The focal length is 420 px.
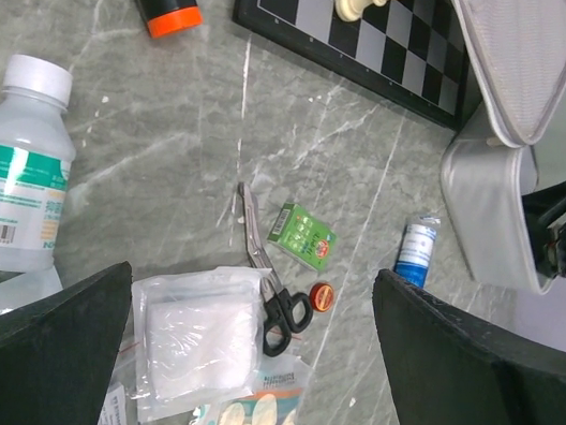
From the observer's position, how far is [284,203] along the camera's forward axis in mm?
349

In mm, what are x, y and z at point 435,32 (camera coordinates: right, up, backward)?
(157, 185, -441)

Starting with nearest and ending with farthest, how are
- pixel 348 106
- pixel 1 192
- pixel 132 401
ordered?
pixel 1 192, pixel 132 401, pixel 348 106

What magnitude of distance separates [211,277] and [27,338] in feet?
0.696

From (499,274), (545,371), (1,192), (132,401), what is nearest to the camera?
(545,371)

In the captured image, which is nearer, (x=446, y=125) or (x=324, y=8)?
(x=324, y=8)

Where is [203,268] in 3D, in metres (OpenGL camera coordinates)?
(-0.058, -0.041, -0.302)

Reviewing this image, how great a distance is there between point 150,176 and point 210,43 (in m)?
0.103

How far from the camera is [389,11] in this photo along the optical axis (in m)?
0.387

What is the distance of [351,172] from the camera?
40.2 centimetres

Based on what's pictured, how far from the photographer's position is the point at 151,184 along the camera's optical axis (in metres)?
0.271

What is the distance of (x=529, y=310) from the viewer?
73.8 cm

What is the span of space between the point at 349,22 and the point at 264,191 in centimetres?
15.6

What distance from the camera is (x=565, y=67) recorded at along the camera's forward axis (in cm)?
48.0

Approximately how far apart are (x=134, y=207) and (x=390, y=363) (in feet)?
0.638

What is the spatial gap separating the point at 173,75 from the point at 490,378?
0.259 metres

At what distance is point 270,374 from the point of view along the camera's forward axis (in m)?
0.344

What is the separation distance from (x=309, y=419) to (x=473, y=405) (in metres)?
0.353

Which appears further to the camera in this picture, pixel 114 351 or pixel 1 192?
pixel 1 192

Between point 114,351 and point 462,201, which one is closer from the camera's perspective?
point 114,351

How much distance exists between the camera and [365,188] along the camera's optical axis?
1.371 feet

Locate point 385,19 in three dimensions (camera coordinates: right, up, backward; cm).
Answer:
(9.2, 17.3, -38.4)

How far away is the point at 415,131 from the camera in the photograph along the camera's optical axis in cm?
46.9
